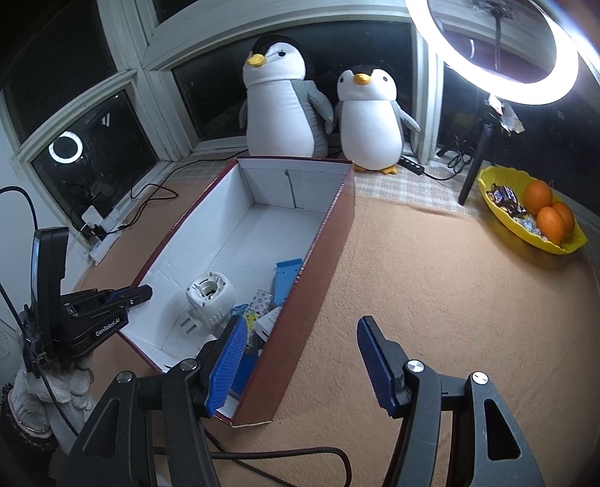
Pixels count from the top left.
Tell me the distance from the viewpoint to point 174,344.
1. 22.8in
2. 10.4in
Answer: 2
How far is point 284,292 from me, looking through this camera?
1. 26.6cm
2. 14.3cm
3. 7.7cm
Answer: 1
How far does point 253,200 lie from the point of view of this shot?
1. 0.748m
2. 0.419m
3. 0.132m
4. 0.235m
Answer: 2
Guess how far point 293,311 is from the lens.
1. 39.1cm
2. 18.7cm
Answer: 2
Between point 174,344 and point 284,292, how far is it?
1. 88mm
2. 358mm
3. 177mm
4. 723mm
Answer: 3
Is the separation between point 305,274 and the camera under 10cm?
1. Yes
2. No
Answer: 2
